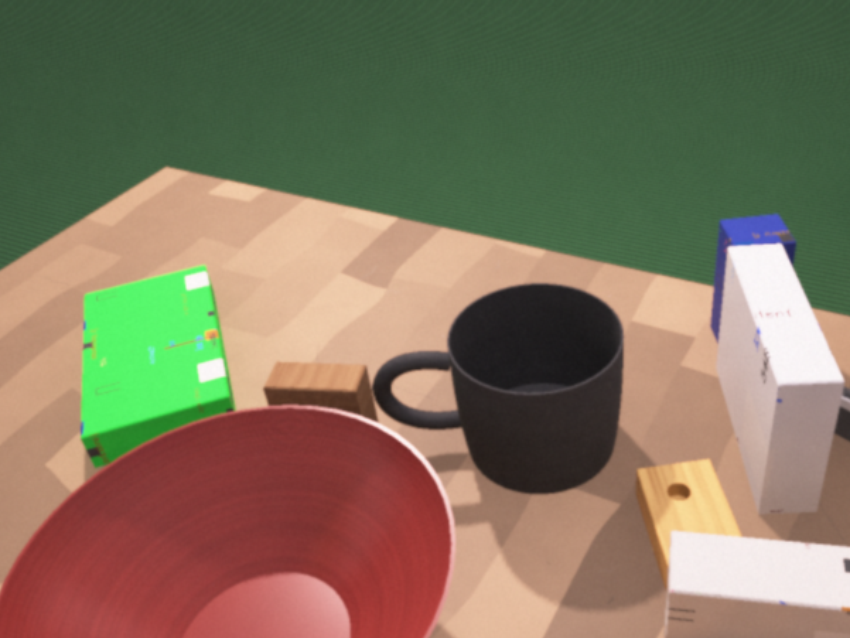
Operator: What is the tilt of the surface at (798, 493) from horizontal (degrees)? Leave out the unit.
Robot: 90
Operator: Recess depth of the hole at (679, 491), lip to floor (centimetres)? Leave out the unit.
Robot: 0.9
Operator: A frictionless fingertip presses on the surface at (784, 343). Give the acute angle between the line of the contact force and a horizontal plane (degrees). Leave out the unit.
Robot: 90
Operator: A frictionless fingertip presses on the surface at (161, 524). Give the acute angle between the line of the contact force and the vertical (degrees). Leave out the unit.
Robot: 48
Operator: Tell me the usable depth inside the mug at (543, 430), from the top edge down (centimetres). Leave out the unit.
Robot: 6.8
